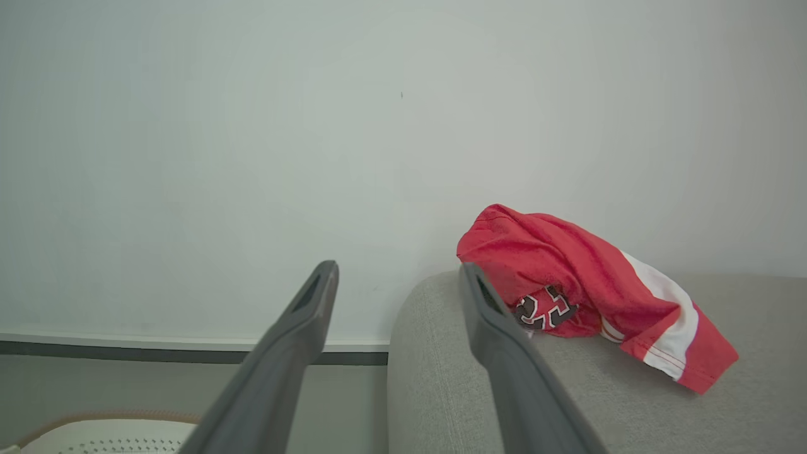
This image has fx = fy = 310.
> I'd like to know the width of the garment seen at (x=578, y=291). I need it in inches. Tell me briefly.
4.1 inches or so.
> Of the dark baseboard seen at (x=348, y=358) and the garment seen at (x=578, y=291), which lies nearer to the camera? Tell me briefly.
Going with the garment.
